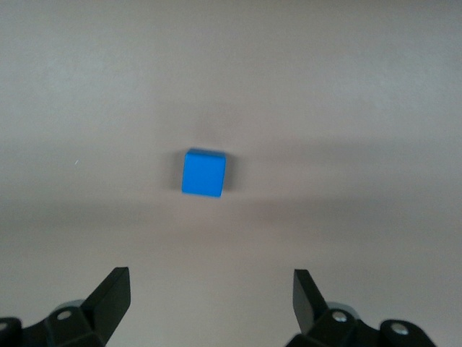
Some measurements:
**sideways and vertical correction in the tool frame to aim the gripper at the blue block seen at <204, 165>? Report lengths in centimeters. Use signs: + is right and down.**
(-2.1, -5.0)

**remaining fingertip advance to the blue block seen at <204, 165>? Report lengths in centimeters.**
17.8

